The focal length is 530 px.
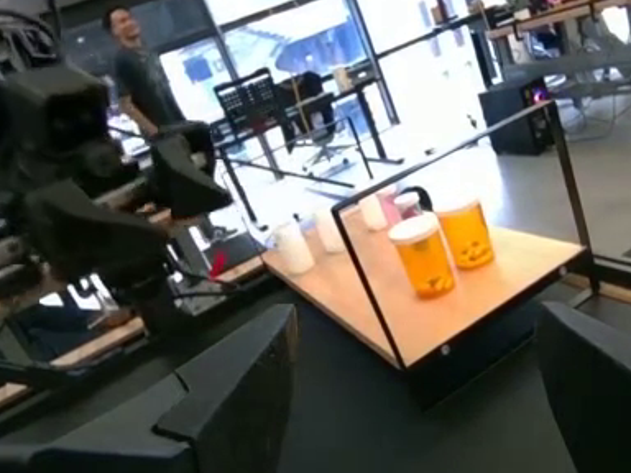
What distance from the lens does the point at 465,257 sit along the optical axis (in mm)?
494

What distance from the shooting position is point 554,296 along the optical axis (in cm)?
47.3

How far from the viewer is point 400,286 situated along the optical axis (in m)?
0.526

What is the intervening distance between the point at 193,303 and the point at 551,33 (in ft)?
11.153

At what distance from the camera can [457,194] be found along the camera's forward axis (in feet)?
1.639

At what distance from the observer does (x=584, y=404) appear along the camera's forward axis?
3.20 inches

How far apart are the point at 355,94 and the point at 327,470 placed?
12.465 feet

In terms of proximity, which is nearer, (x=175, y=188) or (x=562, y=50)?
(x=175, y=188)

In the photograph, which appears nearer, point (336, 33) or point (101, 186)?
point (101, 186)

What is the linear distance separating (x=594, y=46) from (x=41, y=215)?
3.595 m

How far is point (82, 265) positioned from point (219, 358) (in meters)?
0.283

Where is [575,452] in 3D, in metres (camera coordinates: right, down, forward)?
(0.044, 0.037, 0.085)

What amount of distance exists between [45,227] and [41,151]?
7.3cm

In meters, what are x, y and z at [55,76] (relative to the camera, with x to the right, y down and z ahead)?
(-0.167, -0.104, 0.365)

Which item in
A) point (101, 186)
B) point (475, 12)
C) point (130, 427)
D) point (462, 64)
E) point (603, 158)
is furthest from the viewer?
point (462, 64)

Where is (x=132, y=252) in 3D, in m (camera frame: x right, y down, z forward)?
(-0.106, 0.009, 0.325)

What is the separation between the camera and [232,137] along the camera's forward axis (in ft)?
12.542

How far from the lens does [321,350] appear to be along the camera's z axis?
1.883ft

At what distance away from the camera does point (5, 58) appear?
15.50 inches

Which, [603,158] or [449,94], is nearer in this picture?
[603,158]

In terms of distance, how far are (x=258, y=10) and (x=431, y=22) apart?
4.425ft

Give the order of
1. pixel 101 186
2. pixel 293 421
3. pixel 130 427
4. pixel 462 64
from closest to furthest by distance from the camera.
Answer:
pixel 130 427, pixel 101 186, pixel 293 421, pixel 462 64

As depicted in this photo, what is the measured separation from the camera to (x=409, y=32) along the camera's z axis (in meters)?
4.284
